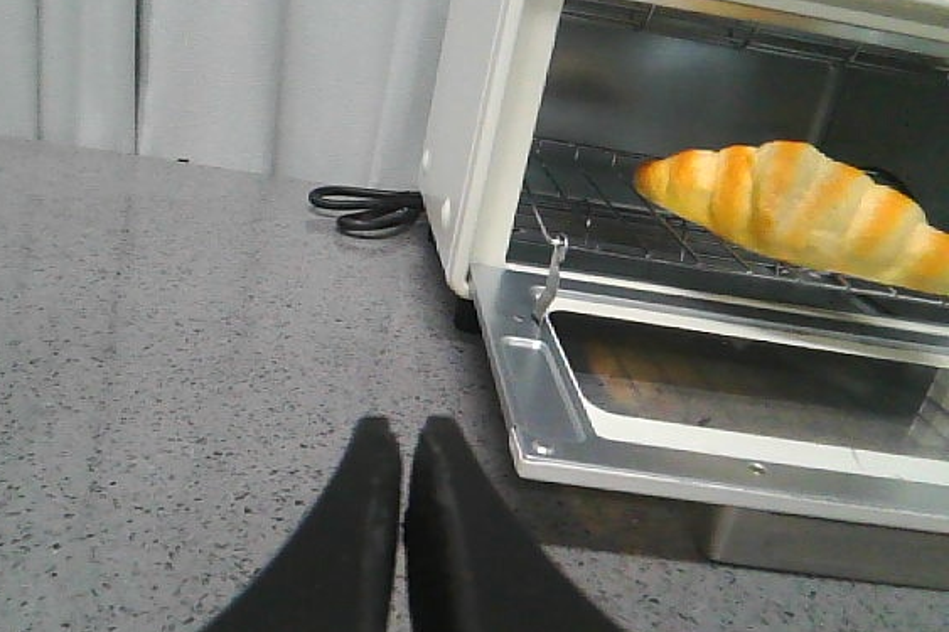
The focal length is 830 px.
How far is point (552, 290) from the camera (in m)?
0.356
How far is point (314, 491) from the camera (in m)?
0.287
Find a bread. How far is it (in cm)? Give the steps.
Location: (782, 199)
Opposite edges: (783, 261), (817, 149)
Size in pixels = √((817 - 783)² + (261 - 149)²) = 117 px
Actual size ≈ 5.5 cm
Distance from the camera = focal length × actual size / size in pixels = 830 × 5.5 / 117 = 39.0 cm
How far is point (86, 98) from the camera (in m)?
0.640
